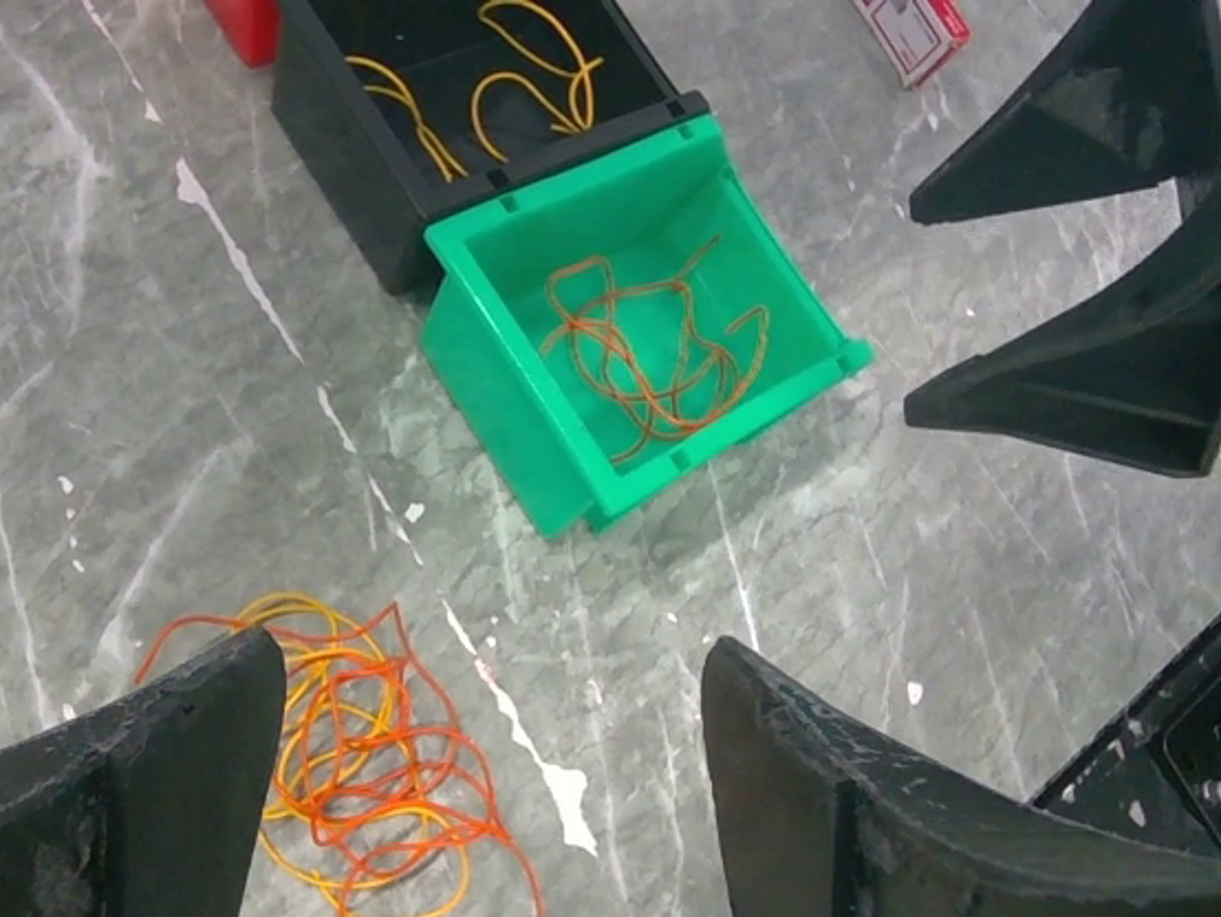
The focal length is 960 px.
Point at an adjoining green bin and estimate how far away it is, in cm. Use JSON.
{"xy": [638, 208], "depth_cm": 40.8}
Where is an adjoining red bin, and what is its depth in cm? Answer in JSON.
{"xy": [254, 42], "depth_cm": 39.8}
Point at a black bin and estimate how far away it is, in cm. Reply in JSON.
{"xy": [364, 155], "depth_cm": 34.8}
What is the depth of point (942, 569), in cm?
46.1
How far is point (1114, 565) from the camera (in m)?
0.50
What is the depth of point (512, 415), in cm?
36.0
